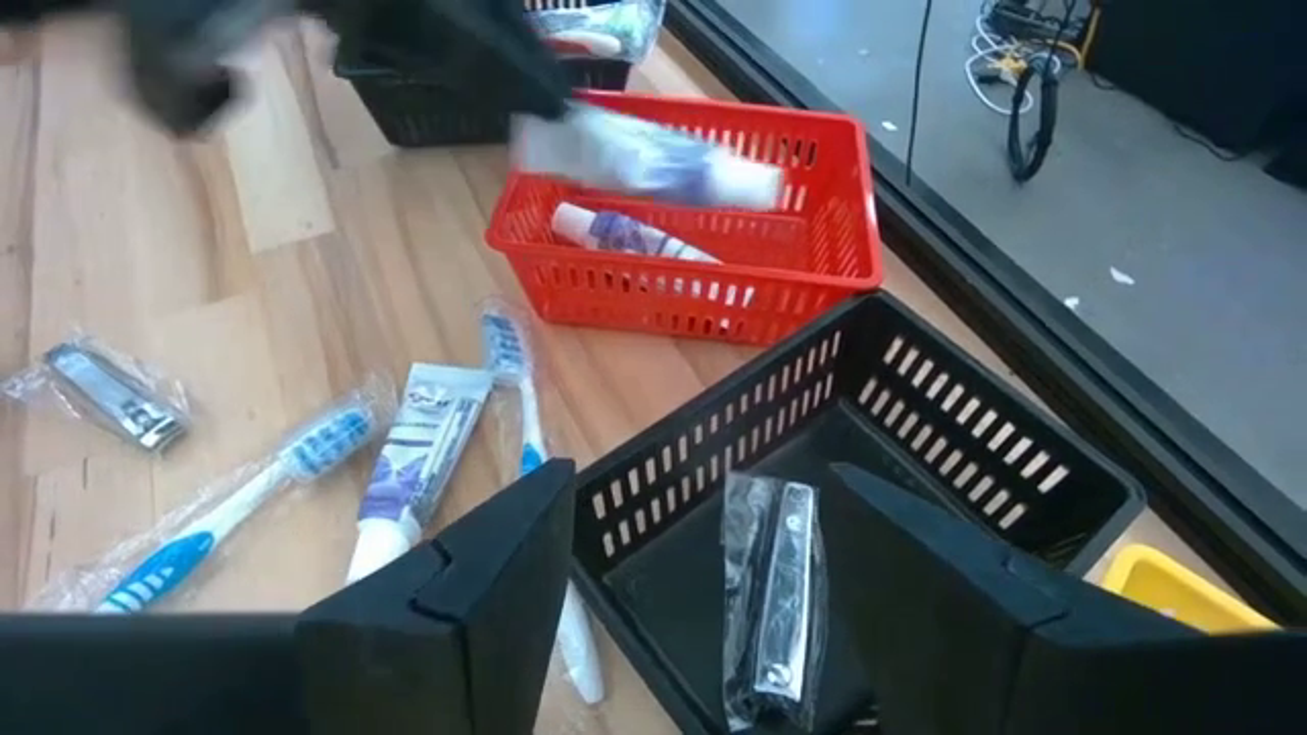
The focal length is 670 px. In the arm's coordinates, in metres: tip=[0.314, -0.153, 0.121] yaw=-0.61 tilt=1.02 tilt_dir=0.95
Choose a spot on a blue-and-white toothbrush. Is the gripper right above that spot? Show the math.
Blue-and-white toothbrush: pixel (233, 501)
Where the gripper would land: (671, 676)
Gap right in the picture ≈ -0.158 m
Gap up in the picture ≈ 0.055 m
Picture right, in the arm's axes = (cos(yaw), sin(yaw)) = (cos(-0.61), sin(-0.61)) = (0.820, -0.573)
Picture up, in the arm's axes = (-sin(yaw), cos(yaw)) = (0.573, 0.820)
Move = gap right × picture right + gap up × picture up = -0.158 × (0.820, -0.573) + 0.055 × (0.573, 0.820) = (-0.098, 0.136) m
New position = tip + move = (0.314, -0.153) + (-0.098, 0.136) = (0.216, -0.017) m
Distance to move = √((-0.098)² + 0.136²) = 0.168 m
Lined up (within 0.02 m)? 0.168 ≥ 0.02, so no
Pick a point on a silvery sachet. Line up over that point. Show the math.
Silvery sachet: pixel (113, 395)
Where the gripper would land: (671, 676)
Gap right in the picture ≈ -0.221 m
Gap up in the picture ≈ 0.098 m
Picture right, in the arm's axes = (cos(yaw), sin(yaw)) = (cos(-0.61), sin(-0.61)) = (0.820, -0.573)
Picture up, in the arm's axes = (-sin(yaw), cos(yaw)) = (0.573, 0.820)
Move = gap right × picture right + gap up × picture up = -0.221 × (0.820, -0.573) + 0.098 × (0.573, 0.820) = (-0.125, 0.207) m
New position = tip + move = (0.314, -0.153) + (-0.125, 0.207) = (0.189, 0.054) m
Distance to move = √((-0.125)² + 0.207²) = 0.242 m
Lined up to begin with (within 0.02 m)? 0.242 ≥ 0.02, so no
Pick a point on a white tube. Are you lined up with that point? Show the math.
White tube: pixel (409, 460)
Where the gripper would land: (671, 676)
Gap right in the picture ≈ -0.096 m
Gap up in the picture ≈ 0.069 m
Picture right, in the arm's axes = (cos(yaw), sin(yaw)) = (cos(-0.61), sin(-0.61)) = (0.820, -0.573)
Picture up, in the arm's axes = (-sin(yaw), cos(yaw)) = (0.573, 0.820)
Move = gap right × picture right + gap up × picture up = -0.096 × (0.820, -0.573) + 0.069 × (0.573, 0.820) = (-0.039, 0.112) m
New position = tip + move = (0.314, -0.153) + (-0.039, 0.112) = (0.275, -0.041) m
Distance to move = √((-0.039)² + 0.112²) = 0.119 m
Lined up (within 0.02 m)? 0.119 ≥ 0.02, so no
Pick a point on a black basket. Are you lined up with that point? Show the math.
Black basket: pixel (960, 442)
Where the gripper would land: (671, 676)
Gap right in the picture ≈ 0.105 m
Gap up in the picture ≈ 0.076 m
Picture right, in the arm's axes = (cos(yaw), sin(yaw)) = (cos(-0.61), sin(-0.61)) = (0.820, -0.573)
Picture up, in the arm's axes = (-sin(yaw), cos(yaw)) = (0.573, 0.820)
Move = gap right × picture right + gap up × picture up = 0.105 × (0.820, -0.573) + 0.076 × (0.573, 0.820) = (0.130, 0.002) m
New position = tip + move = (0.314, -0.153) + (0.130, 0.002) = (0.444, -0.151) m
Distance to move = √(0.130² + 0.002²) = 0.130 m
Lined up (within 0.02 m)? 0.130 ≥ 0.02, so no
